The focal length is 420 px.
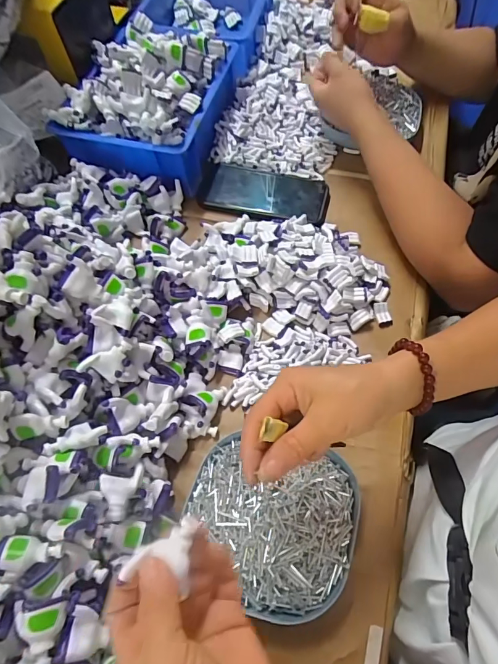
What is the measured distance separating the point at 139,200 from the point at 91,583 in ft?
1.413

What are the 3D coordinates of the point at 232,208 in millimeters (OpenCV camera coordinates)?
(-15, -159, 563)

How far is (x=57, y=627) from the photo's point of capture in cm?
28.9

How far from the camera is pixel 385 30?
1.829 feet

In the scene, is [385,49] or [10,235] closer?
[10,235]

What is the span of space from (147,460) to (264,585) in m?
0.143

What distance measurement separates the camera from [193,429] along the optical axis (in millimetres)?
410

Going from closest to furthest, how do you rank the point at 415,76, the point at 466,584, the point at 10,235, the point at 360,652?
1. the point at 466,584
2. the point at 360,652
3. the point at 10,235
4. the point at 415,76

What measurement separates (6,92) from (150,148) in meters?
0.190

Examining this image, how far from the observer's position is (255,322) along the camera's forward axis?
0.477m

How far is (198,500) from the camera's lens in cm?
35.3

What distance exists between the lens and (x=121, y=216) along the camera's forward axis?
1.817 ft

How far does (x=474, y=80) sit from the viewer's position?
66.6cm

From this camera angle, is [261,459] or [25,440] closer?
[261,459]

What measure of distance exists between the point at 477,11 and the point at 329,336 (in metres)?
1.090

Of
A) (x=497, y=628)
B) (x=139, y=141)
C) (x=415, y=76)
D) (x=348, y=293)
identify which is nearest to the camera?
(x=497, y=628)

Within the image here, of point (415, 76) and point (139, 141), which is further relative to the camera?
point (415, 76)

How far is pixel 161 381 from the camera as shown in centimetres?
41.3

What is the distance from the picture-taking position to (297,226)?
50.8 cm

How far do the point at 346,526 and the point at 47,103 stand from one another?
63.0 centimetres

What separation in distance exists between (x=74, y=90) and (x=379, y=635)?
2.308 ft

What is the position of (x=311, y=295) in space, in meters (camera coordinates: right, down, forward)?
(0.073, -0.039, 0.460)

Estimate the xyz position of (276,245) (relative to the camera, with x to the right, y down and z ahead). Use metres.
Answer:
(0.036, -0.098, 0.488)
